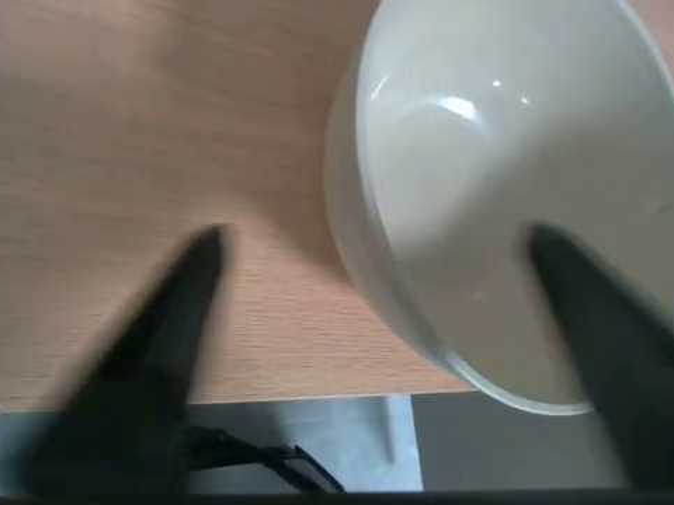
From where this photo was taken, how far away is the point at [385, 474]? Roughly is fine. Tell me briefly.
Maybe 1.05 m.
So which is further, the point at [478, 239] or the point at [305, 340]? Tell me briefly.
The point at [478, 239] lies farther out.
What depth would a depth sensor at the camera report for the point at [153, 131]? Roughly is fine. Tell me briefly.
It's about 0.15 m away.
Can you measure the point at [305, 340] to the point at [9, 241]? Roughly is fine. Tell me briefly.
Around 0.09 m, point to point.
How far apart, point to point, are the point at [478, 239] and the point at [61, 62]? Roughly is fine. Tell me briefly.
About 0.16 m, straight-line.
In this image, which is closer: the point at [61, 62] or the point at [395, 408]? Tell me briefly.
The point at [61, 62] is nearer.
Based on this photo, what's the distance between the point at [153, 131] and the point at [395, 408]? Roughly is fine. Tell me briefly.
I'd say 1.04 m.
